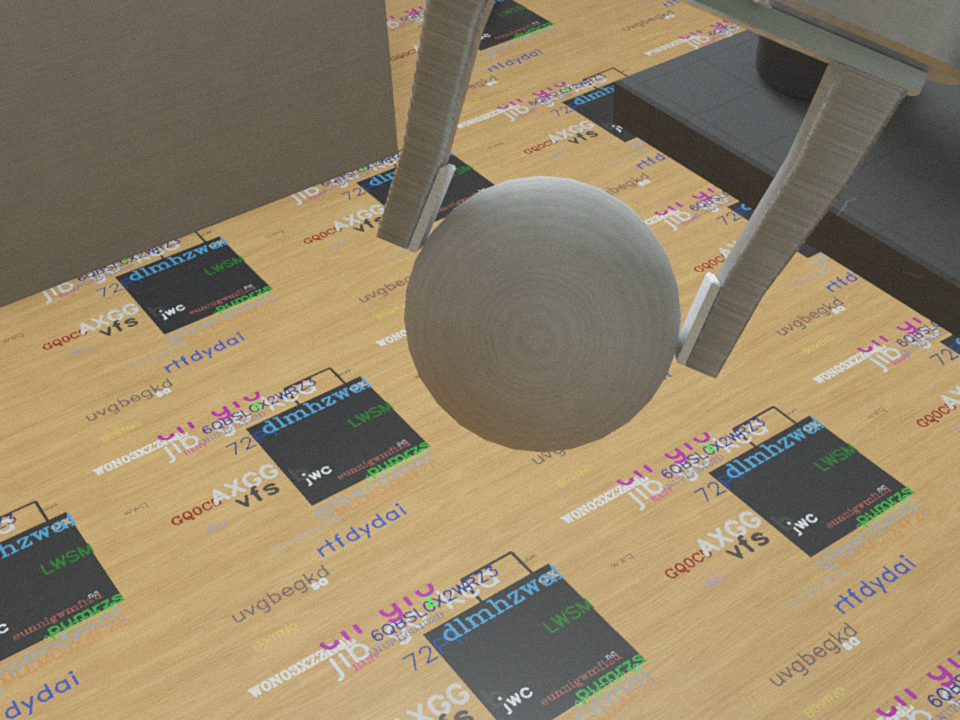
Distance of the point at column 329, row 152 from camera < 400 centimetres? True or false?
True.
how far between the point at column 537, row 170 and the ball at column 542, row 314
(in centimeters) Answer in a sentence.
The actual distance between the point at column 537, row 170 and the ball at column 542, row 314 is close to 183 centimetres.
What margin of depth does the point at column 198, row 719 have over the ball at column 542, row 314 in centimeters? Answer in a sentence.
Compared with the ball at column 542, row 314, the point at column 198, row 719 is farther from the lens by 105 centimetres.
